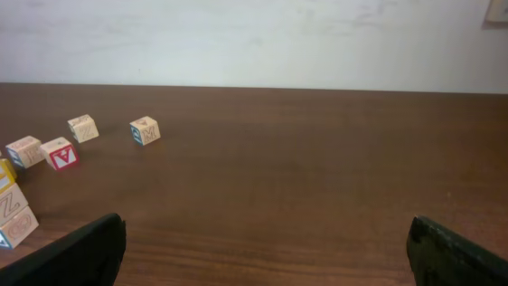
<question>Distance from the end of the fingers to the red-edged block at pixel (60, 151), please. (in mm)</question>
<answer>Roughly 407 mm.</answer>
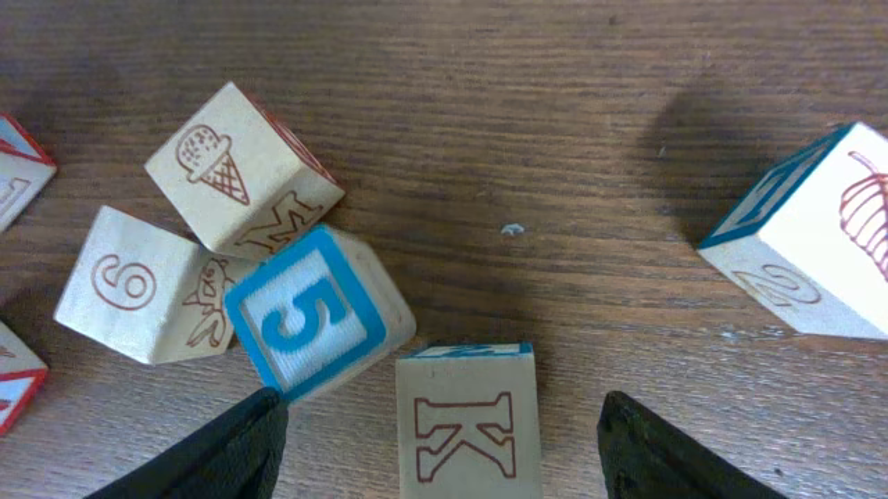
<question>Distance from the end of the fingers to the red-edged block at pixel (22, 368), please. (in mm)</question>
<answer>Roughly 131 mm.</answer>
